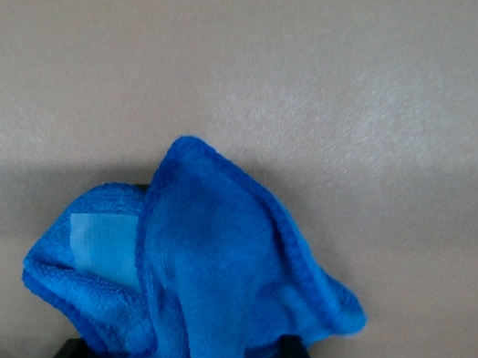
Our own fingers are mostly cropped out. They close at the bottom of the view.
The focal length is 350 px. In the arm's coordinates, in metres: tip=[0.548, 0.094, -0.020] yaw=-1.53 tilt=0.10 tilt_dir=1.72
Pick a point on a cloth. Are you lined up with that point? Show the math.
Cloth: at (204, 262)
Spot straight below the gripper: (183, 346)
Error right in the image ≈ 0.015 m
Error up in the image ≈ 0.051 m
Image right, in the arm's axes = (cos(yaw), sin(yaw)) = (cos(-1.53), sin(-1.53)) = (0.041, -0.999)
Image up, in the arm's axes = (-sin(yaw), cos(yaw)) = (0.999, 0.041)
Move = error right * image right + error up * image up = 0.015 * (0.041, -0.999) + 0.051 * (0.999, 0.041) = (0.052, -0.013) m
Goal = tip + move = (0.548, 0.094) + (0.052, -0.013) = (0.600, 0.081) m
Length of the move = sqrt(0.052^2 + (-0.013)^2) = 0.054 m
Lined up (within 0.02 m)? 0.054 >= 0.02, so no
